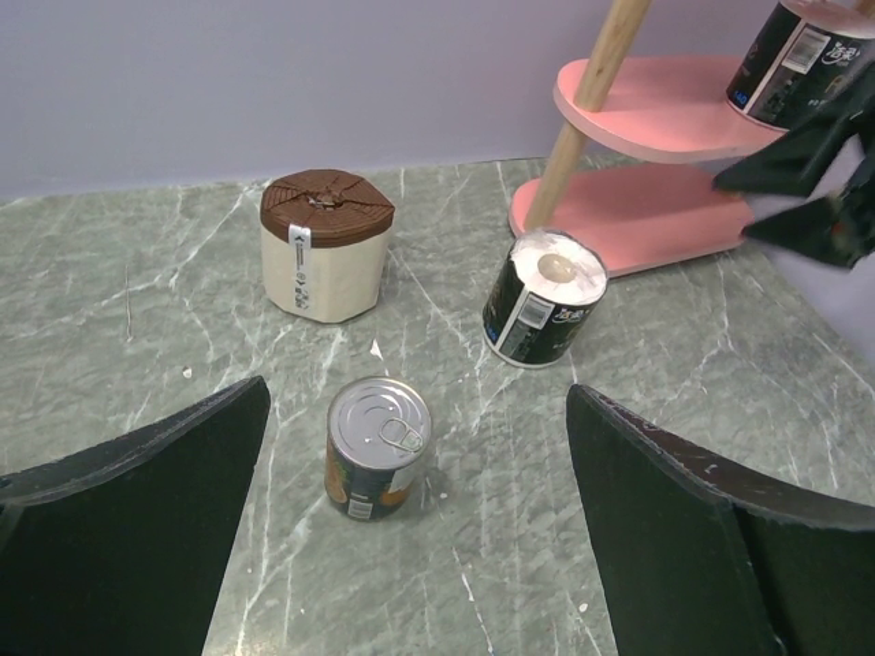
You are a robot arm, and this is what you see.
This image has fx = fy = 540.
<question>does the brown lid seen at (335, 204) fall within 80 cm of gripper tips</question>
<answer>Yes.</answer>
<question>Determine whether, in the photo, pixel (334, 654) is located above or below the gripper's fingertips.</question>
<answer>Pixel (334, 654) appears below the gripper's fingertips in the photo.</answer>
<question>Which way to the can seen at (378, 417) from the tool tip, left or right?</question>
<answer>My answer: left.</answer>
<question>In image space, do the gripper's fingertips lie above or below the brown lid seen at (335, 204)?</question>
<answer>In the photo, the gripper's fingertips are below the brown lid seen at (335, 204).</answer>
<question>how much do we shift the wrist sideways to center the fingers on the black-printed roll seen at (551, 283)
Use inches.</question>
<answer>It comes to 4.3 in to the right.</answer>
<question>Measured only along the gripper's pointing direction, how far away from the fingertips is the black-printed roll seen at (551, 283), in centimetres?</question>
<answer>About 27.2 cm, forward only.</answer>
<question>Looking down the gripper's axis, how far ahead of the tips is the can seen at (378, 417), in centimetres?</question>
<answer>Around 11.1 cm forward.</answer>
